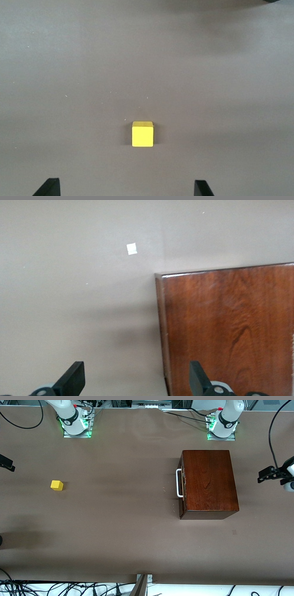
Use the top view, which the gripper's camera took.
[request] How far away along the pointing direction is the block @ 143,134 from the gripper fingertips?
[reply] Still 364 mm.
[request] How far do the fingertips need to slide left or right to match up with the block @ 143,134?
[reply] About 13 mm right, I think.
